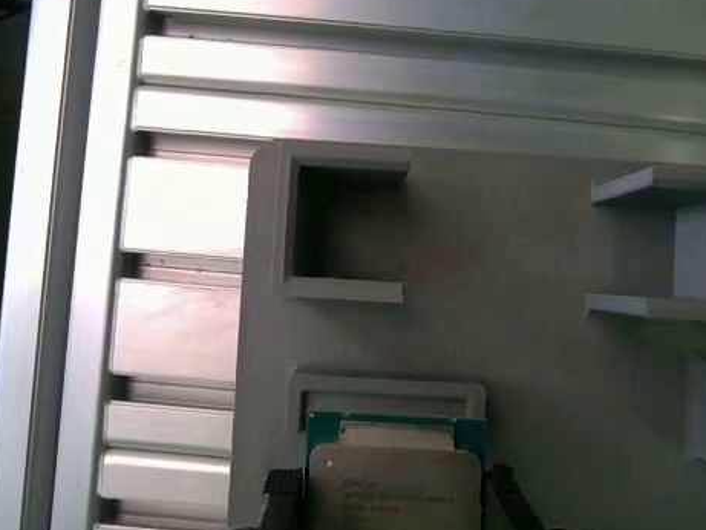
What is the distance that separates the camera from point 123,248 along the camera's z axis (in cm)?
19.8

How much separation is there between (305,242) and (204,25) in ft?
0.281

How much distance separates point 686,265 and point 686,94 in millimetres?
59

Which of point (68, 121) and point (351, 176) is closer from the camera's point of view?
point (351, 176)

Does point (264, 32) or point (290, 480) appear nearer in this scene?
point (290, 480)

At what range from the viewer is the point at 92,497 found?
0.198 meters

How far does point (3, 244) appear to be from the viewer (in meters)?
1.043

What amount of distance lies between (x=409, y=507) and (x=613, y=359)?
85 mm

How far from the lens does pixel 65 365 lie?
0.198 metres

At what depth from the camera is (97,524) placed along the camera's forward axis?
19.8 cm

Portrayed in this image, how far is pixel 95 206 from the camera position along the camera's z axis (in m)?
0.198

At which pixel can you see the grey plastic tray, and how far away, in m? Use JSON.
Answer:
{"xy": [558, 386], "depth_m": 0.190}

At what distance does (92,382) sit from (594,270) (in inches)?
6.48

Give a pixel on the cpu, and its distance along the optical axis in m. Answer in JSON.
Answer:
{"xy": [394, 520], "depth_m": 0.149}

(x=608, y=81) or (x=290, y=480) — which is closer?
(x=290, y=480)

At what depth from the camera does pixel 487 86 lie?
0.198 m

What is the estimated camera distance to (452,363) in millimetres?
190

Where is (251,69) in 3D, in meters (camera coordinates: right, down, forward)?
(-0.033, -0.064, 0.199)

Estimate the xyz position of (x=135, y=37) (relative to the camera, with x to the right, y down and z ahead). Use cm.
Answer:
(-7.1, -7.5, 19.7)
